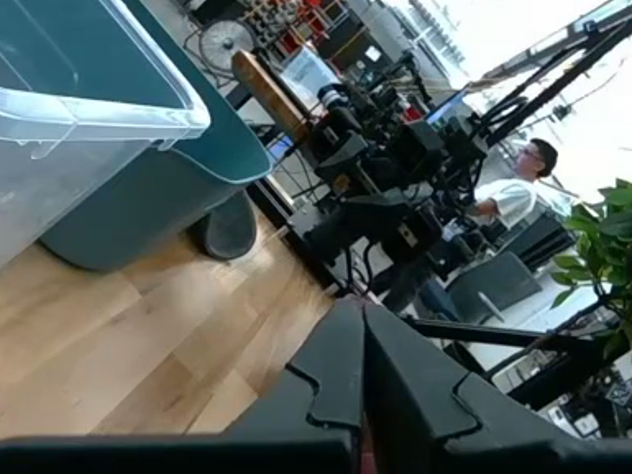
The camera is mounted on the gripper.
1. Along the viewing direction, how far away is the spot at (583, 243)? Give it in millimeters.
652 mm
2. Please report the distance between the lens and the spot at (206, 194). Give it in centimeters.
35.0 cm
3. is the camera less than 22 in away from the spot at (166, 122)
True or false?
True
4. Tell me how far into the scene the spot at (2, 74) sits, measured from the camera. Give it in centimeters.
29.8 cm
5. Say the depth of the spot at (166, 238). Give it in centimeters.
38.3 cm
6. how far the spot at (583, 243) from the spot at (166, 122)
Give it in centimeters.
57.8 cm
